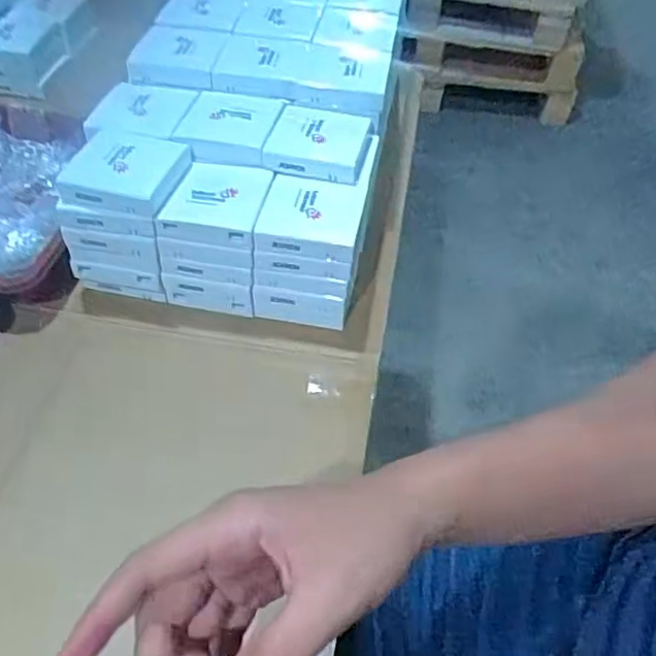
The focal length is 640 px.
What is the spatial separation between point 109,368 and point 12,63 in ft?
1.512

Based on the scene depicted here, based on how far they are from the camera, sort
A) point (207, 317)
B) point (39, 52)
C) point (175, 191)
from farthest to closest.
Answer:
point (39, 52)
point (207, 317)
point (175, 191)

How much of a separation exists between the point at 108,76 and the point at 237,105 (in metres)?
0.362

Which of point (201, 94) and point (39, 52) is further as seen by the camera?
point (39, 52)

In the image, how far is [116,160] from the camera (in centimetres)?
54.6

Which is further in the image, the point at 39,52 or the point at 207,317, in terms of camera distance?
the point at 39,52

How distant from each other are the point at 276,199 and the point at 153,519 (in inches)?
11.91

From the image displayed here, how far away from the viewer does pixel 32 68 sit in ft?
2.699

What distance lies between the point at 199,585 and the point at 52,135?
0.571 m

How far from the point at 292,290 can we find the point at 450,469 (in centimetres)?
29.3

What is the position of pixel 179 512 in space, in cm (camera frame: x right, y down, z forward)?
(-13.1, 16.3, 56.8)

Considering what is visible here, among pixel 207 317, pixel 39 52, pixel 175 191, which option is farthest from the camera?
pixel 39 52

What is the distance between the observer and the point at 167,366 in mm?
578

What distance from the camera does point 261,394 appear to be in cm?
57.5

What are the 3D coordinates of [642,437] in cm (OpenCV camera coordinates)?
(17.1, 6.0, 35.0)

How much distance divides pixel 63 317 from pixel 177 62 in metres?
0.264

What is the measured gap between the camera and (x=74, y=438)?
57.7cm

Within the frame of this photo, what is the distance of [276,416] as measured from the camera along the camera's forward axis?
22.48 inches

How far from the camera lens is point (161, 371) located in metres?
0.578

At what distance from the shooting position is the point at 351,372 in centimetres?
57.0

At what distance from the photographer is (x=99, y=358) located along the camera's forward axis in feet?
1.909

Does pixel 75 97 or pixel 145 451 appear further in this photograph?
pixel 75 97

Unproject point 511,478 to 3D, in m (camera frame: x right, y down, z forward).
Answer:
(0.093, 0.076, 0.326)
